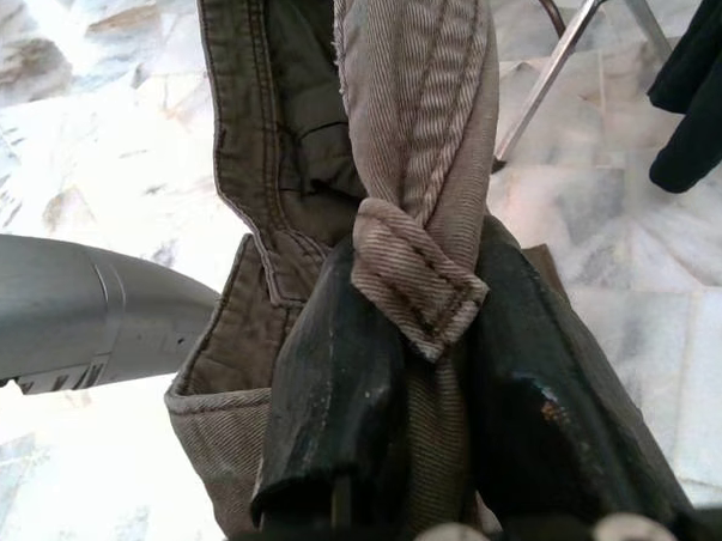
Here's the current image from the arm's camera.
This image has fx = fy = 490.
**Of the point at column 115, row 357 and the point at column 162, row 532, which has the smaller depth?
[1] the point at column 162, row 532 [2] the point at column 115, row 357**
[2]

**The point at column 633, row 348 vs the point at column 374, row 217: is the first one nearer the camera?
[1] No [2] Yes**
[1]

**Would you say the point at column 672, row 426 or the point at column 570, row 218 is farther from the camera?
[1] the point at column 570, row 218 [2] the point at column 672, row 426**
[1]

